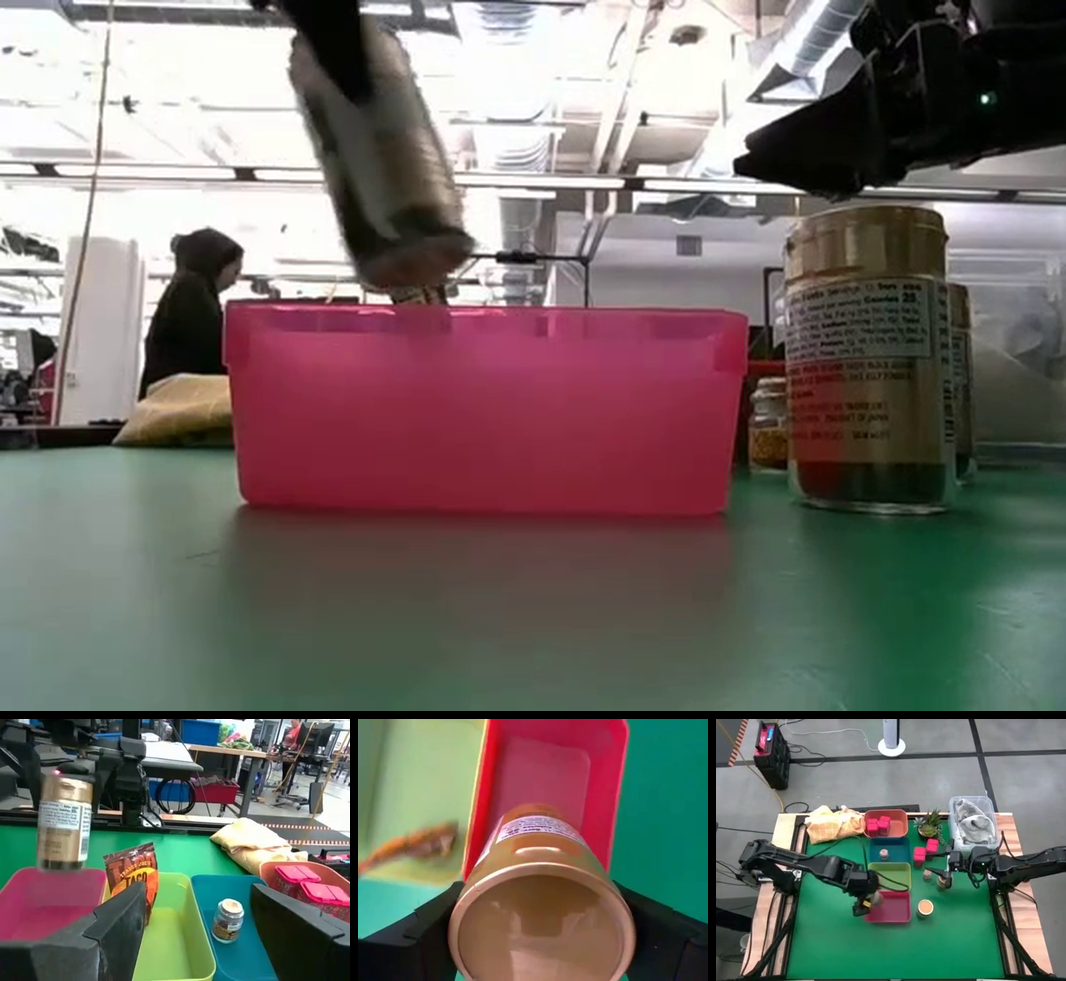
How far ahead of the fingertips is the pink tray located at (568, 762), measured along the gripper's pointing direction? Approximately 17.1 cm
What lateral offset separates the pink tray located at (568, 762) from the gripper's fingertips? Right 4.9 cm
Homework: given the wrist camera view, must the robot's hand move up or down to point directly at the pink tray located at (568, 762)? Up
